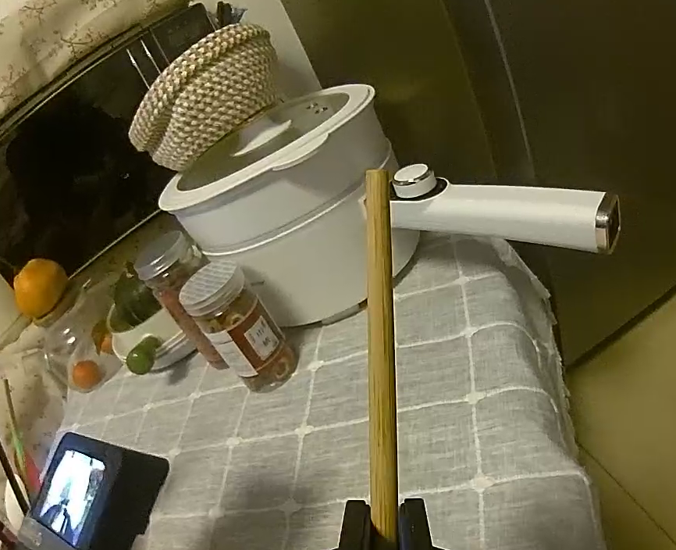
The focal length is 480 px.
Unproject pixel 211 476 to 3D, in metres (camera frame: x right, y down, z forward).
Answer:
(-0.113, 0.167, 0.379)

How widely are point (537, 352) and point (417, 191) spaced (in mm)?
162

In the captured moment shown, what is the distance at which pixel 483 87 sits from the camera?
46.6cm

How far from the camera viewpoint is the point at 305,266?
0.43 metres

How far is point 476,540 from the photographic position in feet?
0.79

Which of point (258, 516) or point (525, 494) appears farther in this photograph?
point (258, 516)

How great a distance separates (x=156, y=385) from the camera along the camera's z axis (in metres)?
0.53

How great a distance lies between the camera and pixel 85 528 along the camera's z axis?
0.17 m

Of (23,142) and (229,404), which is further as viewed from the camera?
(23,142)

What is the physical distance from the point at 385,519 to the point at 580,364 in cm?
67.3

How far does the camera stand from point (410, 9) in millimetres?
500

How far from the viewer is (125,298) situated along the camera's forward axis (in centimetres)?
53.6

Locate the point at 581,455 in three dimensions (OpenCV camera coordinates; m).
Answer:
(0.325, 0.229, 0.547)

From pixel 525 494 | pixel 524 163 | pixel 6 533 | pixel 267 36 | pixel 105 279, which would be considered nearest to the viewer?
pixel 525 494

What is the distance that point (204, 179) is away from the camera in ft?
1.47

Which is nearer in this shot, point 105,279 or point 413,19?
point 413,19

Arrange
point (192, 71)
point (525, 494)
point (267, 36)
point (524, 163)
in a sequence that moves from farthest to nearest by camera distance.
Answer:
point (524, 163), point (267, 36), point (192, 71), point (525, 494)

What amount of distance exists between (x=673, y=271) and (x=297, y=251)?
619 mm

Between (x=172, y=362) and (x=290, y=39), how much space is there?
2.287 feet

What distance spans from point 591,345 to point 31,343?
879mm

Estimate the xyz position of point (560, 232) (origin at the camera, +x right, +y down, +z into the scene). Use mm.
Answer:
(147, -34, 300)

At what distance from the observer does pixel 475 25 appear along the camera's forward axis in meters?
0.41

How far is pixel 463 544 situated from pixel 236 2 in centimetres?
96.4
